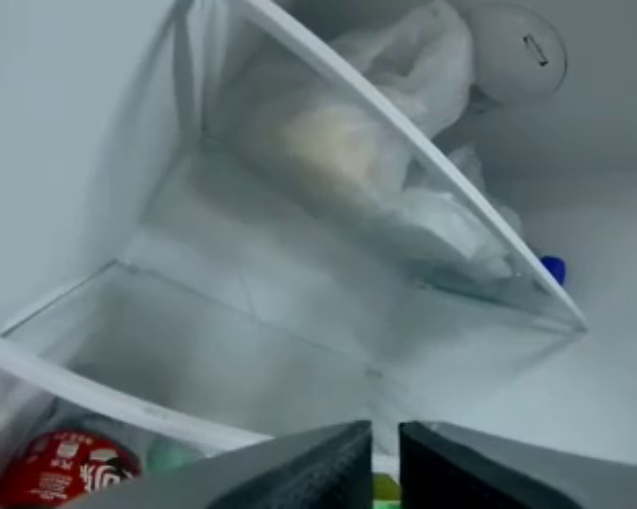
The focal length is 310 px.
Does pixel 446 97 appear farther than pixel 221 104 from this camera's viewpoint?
No

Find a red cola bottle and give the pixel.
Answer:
(58,481)

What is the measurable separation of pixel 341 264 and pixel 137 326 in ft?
0.916

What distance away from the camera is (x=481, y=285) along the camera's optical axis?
0.342 meters

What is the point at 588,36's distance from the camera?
0.180 m

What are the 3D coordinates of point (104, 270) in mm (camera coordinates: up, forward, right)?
(-16, 335, -245)

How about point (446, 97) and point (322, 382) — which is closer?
point (446, 97)

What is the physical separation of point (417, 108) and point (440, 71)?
40mm

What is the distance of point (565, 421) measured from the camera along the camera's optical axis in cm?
21.9

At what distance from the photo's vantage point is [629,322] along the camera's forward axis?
205 millimetres

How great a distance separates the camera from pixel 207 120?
0.325 meters

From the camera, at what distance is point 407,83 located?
0.255 meters

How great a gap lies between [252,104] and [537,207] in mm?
391

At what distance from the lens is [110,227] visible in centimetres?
25.4

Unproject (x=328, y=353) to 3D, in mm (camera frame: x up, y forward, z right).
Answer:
(-147, 452, 12)

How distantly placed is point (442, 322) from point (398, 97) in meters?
0.315

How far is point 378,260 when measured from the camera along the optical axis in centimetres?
47.4

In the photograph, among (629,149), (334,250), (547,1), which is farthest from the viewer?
(334,250)
